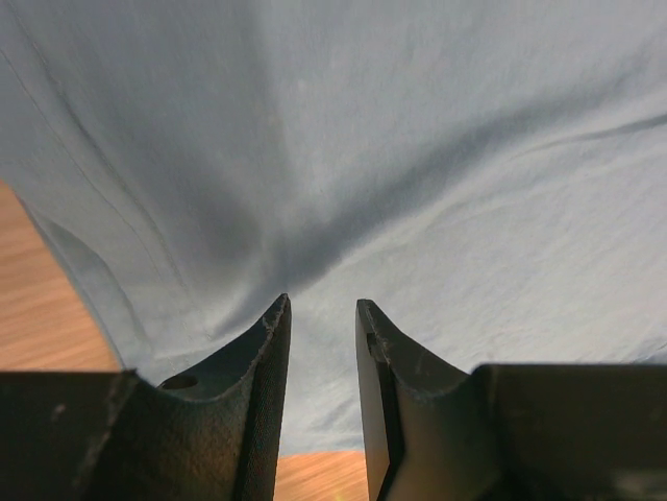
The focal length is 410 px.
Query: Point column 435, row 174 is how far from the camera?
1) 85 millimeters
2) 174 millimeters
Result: 2
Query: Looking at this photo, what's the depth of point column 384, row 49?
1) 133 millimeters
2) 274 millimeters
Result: 1
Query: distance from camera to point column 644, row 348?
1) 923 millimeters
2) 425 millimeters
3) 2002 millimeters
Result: 2
